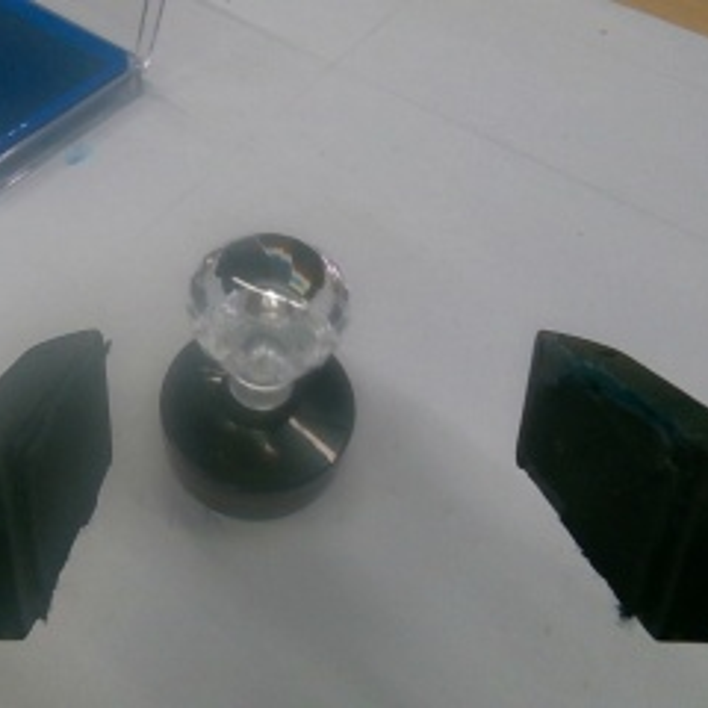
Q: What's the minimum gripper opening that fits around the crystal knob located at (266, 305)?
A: around 0.033 m
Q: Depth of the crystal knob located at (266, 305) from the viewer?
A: around 0.130 m
